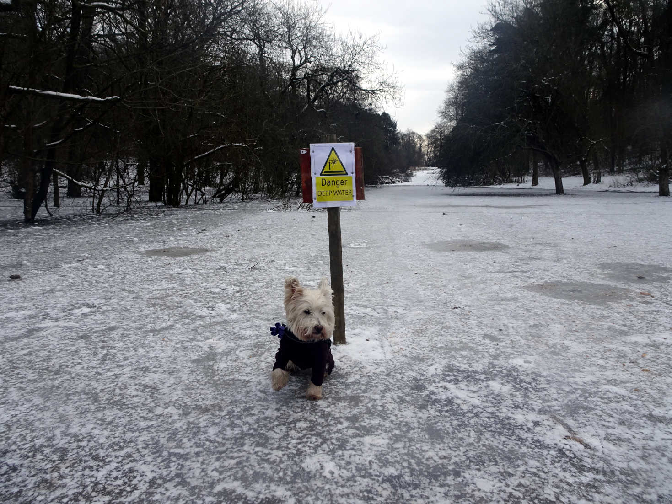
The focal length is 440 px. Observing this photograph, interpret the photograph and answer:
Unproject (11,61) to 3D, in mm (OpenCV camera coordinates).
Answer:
(-7394, -4344, 10008)

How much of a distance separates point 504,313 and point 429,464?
2.73 m

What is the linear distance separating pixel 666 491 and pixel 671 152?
23698mm

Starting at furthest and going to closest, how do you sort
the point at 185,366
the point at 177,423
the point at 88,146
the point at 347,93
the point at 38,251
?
the point at 347,93
the point at 88,146
the point at 38,251
the point at 185,366
the point at 177,423

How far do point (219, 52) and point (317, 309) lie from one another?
15.4 meters

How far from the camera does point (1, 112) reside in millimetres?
9891

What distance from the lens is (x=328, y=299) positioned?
114 inches

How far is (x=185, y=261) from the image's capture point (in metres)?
7.41

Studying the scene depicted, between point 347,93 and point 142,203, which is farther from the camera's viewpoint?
point 347,93

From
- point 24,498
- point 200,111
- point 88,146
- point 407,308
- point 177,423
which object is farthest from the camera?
point 200,111

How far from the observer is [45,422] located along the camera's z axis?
8.74ft

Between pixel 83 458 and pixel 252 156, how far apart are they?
1654 cm

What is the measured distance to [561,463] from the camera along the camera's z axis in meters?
2.27

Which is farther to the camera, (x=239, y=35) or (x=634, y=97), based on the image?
(x=634, y=97)

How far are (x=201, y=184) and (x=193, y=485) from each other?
18367 millimetres

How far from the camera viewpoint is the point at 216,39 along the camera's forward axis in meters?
14.5

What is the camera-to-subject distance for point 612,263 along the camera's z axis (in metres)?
6.88

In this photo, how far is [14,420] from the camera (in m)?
2.68

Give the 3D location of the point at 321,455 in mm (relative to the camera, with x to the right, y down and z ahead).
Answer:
(-78, 1090, 2354)

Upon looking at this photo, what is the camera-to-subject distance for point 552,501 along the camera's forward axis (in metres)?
2.01

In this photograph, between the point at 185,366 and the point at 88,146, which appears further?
the point at 88,146

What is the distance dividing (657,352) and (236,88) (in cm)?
1658

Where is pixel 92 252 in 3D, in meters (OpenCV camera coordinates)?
(-4.53, 0.01, 8.16)
